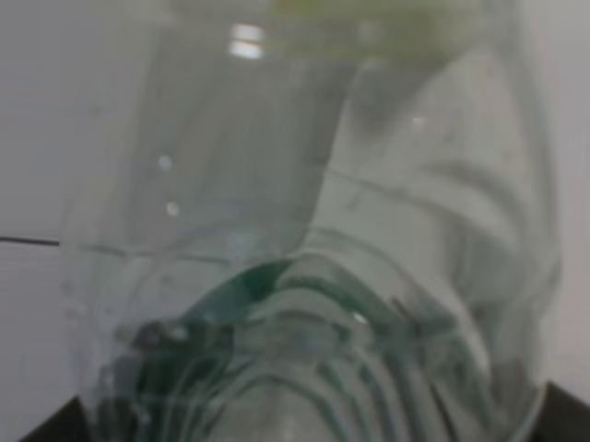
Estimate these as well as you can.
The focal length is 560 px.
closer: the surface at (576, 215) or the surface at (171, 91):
The surface at (576, 215)
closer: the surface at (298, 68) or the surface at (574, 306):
The surface at (574, 306)
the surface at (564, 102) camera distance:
24.6 centimetres
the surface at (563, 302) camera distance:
21.9 centimetres
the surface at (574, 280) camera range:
21.6 centimetres
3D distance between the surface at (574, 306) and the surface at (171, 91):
23.1 centimetres
